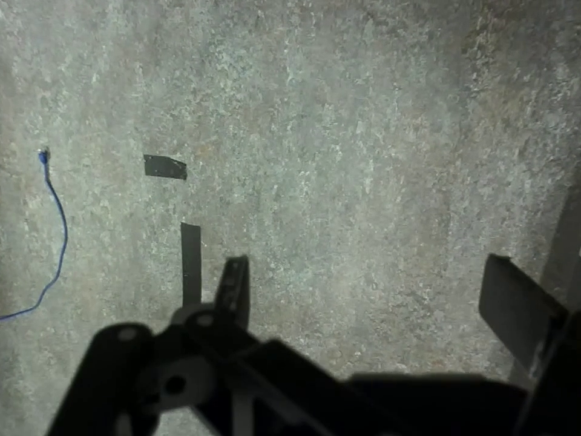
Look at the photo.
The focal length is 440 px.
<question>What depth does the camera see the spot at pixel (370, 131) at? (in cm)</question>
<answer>90.5 cm</answer>
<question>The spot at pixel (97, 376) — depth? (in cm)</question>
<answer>9.3 cm</answer>
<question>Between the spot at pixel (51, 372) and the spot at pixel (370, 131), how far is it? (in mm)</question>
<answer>1265 mm</answer>
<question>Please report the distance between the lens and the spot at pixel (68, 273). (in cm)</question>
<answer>122.3 cm</answer>
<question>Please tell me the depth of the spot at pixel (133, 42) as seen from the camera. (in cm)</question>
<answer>91.5 cm</answer>
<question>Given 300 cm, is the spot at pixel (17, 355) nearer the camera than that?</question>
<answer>yes</answer>
